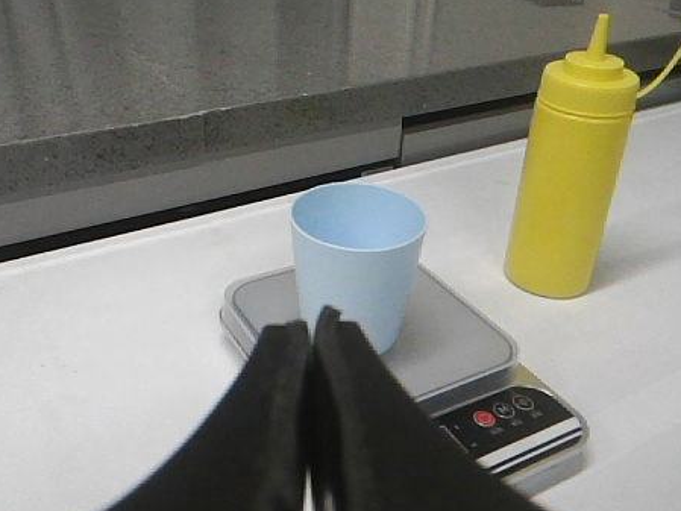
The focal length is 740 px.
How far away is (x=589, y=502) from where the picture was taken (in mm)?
407

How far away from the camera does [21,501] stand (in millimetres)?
383

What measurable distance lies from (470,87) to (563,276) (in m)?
0.259

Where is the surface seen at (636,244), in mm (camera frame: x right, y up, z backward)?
(248, 10, -641)

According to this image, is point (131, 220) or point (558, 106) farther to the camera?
point (131, 220)

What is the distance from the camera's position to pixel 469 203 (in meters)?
0.689

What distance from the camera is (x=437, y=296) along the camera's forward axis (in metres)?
0.493

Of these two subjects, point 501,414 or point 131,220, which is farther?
point 131,220

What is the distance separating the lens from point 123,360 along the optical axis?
1.569ft

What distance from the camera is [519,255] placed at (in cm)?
57.4

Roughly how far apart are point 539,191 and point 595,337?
0.108 metres

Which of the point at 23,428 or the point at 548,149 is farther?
the point at 548,149

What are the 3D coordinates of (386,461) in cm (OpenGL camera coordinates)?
(0.5, -2.1, -7.9)

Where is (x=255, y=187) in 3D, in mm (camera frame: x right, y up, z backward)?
(-77, 62, -668)

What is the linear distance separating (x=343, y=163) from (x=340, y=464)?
0.640m

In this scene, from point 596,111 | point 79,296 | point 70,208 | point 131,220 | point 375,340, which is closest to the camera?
point 375,340

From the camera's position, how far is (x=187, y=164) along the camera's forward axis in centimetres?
62.0

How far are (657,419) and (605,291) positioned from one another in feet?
0.437

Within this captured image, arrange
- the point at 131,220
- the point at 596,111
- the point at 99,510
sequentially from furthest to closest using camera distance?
the point at 131,220, the point at 596,111, the point at 99,510

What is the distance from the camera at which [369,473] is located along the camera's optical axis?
77 mm

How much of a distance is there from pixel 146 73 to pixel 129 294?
23.5 centimetres

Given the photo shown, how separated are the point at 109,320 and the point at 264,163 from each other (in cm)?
21.6

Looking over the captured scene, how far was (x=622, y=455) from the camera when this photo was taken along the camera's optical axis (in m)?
0.436
